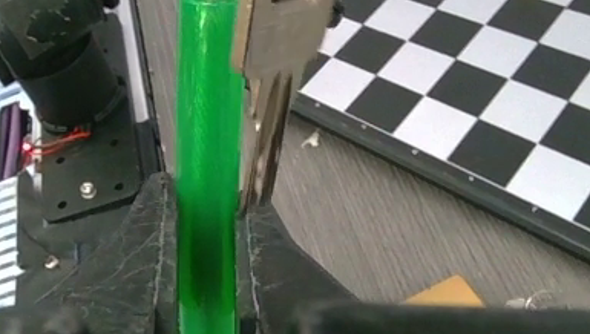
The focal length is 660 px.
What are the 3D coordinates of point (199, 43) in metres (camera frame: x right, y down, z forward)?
(-0.016, -0.021, 0.108)

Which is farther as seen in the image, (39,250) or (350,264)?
(39,250)

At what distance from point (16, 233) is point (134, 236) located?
0.36 meters

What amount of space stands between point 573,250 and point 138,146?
0.27 m

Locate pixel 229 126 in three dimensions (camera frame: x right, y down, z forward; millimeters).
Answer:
(-12, -7, 116)

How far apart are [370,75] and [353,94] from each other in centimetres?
1.8

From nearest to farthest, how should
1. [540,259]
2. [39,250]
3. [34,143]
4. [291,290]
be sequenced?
1. [291,290]
2. [540,259]
3. [39,250]
4. [34,143]

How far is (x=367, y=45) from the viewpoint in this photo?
0.45 meters

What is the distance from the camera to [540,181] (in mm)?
363

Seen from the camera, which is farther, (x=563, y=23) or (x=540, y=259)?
(x=563, y=23)

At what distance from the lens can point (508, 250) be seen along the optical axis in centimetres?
36.6

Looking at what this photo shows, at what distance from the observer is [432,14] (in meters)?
0.45

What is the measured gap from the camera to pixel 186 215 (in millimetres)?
126

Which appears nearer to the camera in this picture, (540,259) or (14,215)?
(540,259)

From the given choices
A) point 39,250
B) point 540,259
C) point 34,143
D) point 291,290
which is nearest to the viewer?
point 291,290

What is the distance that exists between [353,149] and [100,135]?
0.18 meters

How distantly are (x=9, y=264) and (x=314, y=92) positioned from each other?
0.737 feet

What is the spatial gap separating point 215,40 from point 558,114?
0.32 metres

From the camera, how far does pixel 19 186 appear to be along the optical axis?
44.7 cm

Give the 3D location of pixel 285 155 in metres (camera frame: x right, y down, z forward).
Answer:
(-0.007, -0.008, 0.428)

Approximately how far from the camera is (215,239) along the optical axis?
0.13m

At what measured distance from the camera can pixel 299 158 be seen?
0.42 meters

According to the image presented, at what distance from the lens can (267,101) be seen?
0.10 m
